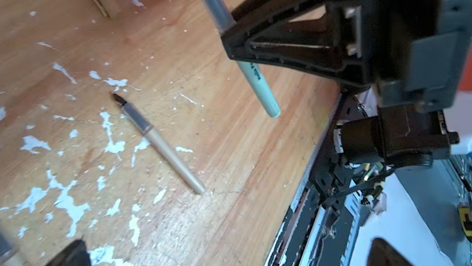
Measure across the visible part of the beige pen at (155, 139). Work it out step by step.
True size ≈ 12.4 cm
Edges: (114, 93), (204, 192)
Apparent size = √((204 − 114)² + (192 − 93)²) = 134 px
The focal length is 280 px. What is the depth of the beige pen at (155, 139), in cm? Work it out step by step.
Distance from the camera = focal length × true size ÷ apparent size = 280 × 12.4 ÷ 134 = 25.9 cm
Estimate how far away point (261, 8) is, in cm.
14.8
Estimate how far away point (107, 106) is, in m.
0.253
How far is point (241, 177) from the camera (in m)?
0.322
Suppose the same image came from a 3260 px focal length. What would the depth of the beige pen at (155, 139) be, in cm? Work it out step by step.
Distance from the camera = focal length × true size ÷ apparent size = 3260 × 12.4 ÷ 134 = 301.7 cm
